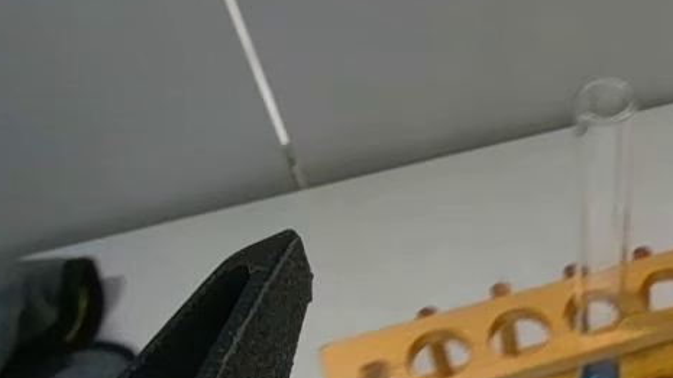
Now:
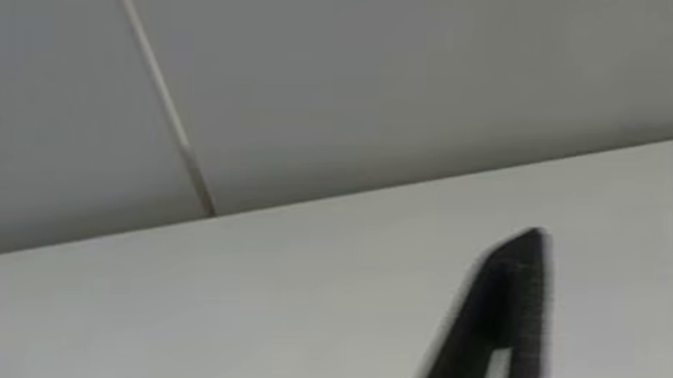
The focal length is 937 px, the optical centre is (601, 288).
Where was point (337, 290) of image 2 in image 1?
[388, 228]
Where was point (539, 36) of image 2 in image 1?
[502, 63]
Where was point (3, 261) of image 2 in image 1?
[179, 223]
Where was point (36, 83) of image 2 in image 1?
[200, 113]
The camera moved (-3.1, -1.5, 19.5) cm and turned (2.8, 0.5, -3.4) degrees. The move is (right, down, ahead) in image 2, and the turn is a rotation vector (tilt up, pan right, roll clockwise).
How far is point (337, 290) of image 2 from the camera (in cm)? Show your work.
Match in image 1: (388, 228)
Lens distortion: small
Without the rotation = (388, 228) rotated by (-2.8, -0.5, 3.4) degrees = (382, 261)
Parallax in x = 382 - 337 = 45 px
Pixels from centre = 382 - 601 = -219 px
Depth = (focal length * move right - pixels from centre * move ahead) / parallax = (937 * (-3.1) - (-219) * 19.5) / 45 = (-2904.7 - (-4270.5)) / 45 = 1365.8 / 45 = 30.4 cm
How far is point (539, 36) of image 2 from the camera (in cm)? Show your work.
Match in image 1: (502, 63)
Lens distortion: small
Without the rotation = (502, 63) rotated by (-2.8, -0.5, 3.4) degrees = (507, 105)
Parallax in y = 105 - 36 = 69 px
Pixels from centre = 105 - 288 = -183 px
Depth = (focal length * move down - pixels from centre * move ahead) / parallax = (937 * (-1.5) - (-183) * 19.5) / 69 = (-1405.5 - (-3568.5)) / 69 = 2163 / 69 = 31.3 cm
